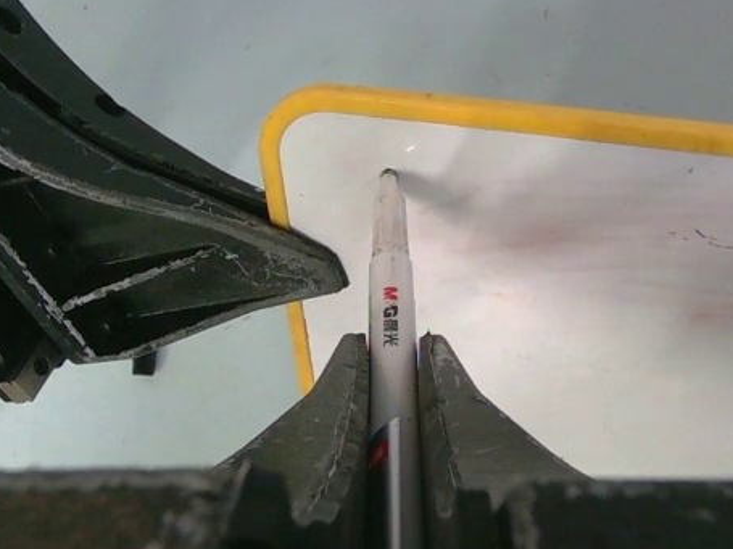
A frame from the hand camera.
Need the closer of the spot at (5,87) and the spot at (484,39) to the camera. spot at (5,87)
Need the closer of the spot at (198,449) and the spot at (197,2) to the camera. spot at (198,449)
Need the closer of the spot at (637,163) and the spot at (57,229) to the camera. spot at (637,163)
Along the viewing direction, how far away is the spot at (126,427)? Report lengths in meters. 0.362
